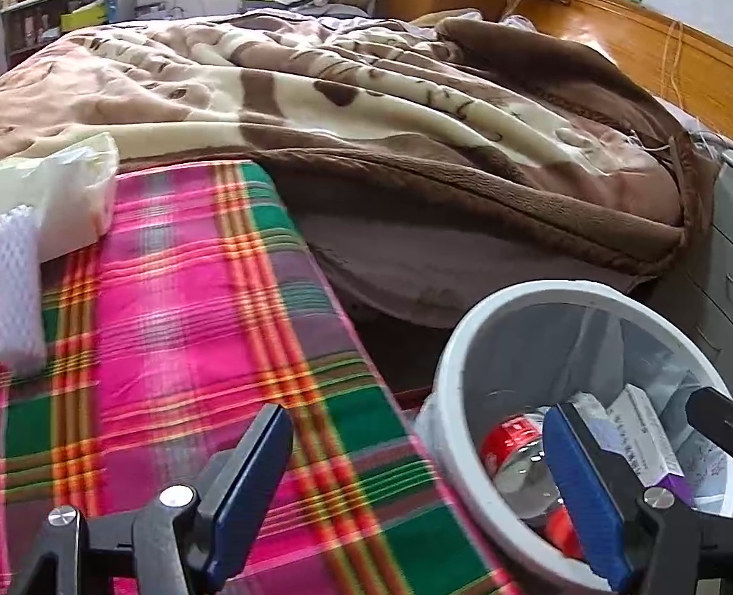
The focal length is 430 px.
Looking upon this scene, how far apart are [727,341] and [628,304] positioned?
69.2 centimetres

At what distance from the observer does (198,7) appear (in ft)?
6.234

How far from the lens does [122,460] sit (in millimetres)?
180

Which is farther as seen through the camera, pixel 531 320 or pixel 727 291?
pixel 727 291

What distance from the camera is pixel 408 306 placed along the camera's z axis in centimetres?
56.2

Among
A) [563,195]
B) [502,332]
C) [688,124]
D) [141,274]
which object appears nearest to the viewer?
[141,274]

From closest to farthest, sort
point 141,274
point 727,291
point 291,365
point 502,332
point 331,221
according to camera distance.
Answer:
point 291,365
point 141,274
point 502,332
point 331,221
point 727,291

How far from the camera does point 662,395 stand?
0.973 ft

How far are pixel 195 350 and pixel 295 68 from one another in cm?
68.0

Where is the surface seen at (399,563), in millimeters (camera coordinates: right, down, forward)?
(12, 118, 165)

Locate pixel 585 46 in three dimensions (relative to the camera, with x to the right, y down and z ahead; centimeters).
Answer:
(52.9, -63.7, 84.6)

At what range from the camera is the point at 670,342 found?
28.7 cm

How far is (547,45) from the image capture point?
880mm

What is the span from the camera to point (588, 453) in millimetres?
86

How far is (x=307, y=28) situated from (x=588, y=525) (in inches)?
55.83

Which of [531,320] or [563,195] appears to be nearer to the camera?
[531,320]

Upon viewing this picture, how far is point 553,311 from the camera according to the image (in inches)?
12.39

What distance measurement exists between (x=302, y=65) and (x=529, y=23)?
124.7cm

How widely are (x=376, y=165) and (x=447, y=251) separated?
14.6cm

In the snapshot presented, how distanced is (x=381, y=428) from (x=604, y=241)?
1.740ft

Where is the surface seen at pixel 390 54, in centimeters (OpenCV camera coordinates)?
(4.2, -54.6, 86.1)

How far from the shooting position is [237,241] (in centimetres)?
31.0
